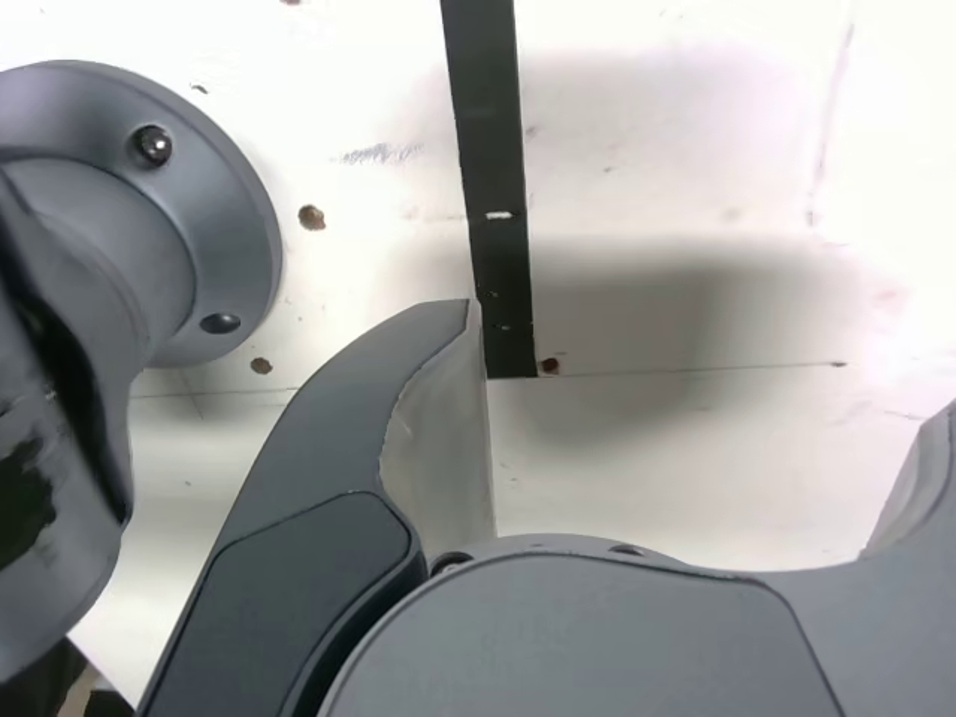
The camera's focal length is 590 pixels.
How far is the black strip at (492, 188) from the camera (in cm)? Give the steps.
Real size ≈ 2.0 cm
Edge pixels: (463, 191), (524, 185)
Size in the image = √((524 - 463)² + (191 - 185)²) = 61 px
Depth = focal length × real size / size in the image = 590 × 2.0 / 61 = 19.3 cm
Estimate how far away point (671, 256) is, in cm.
20.0
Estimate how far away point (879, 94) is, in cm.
16.8
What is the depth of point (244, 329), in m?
0.207
